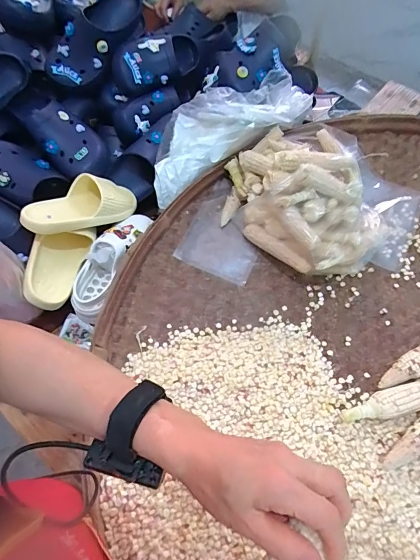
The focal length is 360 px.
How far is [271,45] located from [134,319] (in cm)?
70.4

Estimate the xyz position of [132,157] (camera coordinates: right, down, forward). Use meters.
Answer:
(-0.166, -0.263, 0.773)

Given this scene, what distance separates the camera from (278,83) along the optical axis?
0.793 m

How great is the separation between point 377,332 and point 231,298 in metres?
0.283

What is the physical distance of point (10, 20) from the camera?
806 millimetres

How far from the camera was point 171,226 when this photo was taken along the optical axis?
758 millimetres

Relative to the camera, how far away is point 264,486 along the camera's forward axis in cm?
22.9

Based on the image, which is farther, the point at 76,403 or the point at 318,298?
the point at 318,298

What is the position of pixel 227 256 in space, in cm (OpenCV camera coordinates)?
(3.6, -4.8, 73.5)

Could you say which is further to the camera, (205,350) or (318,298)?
(318,298)

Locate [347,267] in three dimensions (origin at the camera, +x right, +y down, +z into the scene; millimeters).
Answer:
(276, -24, 710)

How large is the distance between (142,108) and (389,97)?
964 millimetres

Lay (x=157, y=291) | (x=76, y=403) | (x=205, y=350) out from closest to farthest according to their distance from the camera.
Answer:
(x=76, y=403) → (x=205, y=350) → (x=157, y=291)

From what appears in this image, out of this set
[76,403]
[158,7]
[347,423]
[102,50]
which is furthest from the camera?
[158,7]

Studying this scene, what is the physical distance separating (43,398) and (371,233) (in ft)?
2.143

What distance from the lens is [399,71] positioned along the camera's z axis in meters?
1.951

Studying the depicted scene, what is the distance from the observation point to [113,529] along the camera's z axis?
1.638ft

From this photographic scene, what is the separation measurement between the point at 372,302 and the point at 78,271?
574 mm

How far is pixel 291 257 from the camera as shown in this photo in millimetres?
691

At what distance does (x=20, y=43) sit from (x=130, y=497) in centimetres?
96.4

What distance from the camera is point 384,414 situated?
547 mm

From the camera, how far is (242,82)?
0.859 meters

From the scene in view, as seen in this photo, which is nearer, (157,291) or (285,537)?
(285,537)
